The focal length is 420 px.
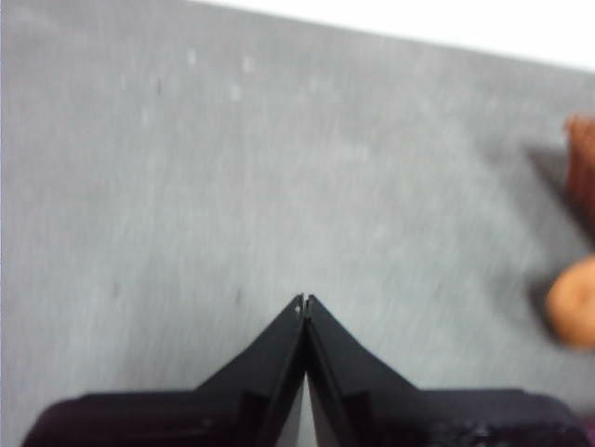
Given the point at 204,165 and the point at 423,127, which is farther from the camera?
the point at 423,127

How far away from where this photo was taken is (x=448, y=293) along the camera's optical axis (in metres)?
0.306

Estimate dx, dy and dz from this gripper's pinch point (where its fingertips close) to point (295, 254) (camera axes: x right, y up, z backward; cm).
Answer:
(-0.7, 0.5, -16.9)

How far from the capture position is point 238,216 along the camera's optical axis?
317 mm

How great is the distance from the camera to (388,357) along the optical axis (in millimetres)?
259

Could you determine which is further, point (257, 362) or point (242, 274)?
point (242, 274)

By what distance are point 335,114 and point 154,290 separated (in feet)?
0.949

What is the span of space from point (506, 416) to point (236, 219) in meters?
0.274

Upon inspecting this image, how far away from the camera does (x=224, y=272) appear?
277mm

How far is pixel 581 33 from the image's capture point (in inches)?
28.54

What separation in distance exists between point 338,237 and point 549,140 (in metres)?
0.365

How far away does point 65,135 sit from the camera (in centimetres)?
34.1

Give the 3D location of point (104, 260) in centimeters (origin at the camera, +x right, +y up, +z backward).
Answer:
(-12.4, -2.3, -26.4)

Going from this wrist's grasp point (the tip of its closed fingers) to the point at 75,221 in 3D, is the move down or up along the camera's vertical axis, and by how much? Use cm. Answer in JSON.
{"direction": "up", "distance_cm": 2.9}

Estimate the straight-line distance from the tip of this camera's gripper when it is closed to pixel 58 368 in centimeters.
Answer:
15.4

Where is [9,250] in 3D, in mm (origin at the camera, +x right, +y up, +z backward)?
(-177, -16, -255)

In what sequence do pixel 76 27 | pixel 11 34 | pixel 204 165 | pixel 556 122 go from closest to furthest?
pixel 204 165, pixel 11 34, pixel 76 27, pixel 556 122

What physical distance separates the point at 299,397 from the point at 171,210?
8.68 inches

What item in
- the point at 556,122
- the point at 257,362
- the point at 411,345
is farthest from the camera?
the point at 556,122

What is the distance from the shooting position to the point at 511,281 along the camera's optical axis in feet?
1.085

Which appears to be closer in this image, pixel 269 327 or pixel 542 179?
pixel 269 327

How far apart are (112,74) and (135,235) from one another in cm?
22.4

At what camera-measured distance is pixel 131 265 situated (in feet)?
0.870

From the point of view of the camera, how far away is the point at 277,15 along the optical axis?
0.640 m

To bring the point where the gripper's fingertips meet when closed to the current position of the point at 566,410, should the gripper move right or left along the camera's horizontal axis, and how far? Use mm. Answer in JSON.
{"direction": "right", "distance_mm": 34}

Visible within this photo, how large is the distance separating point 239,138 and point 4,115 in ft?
0.621

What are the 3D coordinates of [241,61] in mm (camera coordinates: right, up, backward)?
(-76, 193, -505)
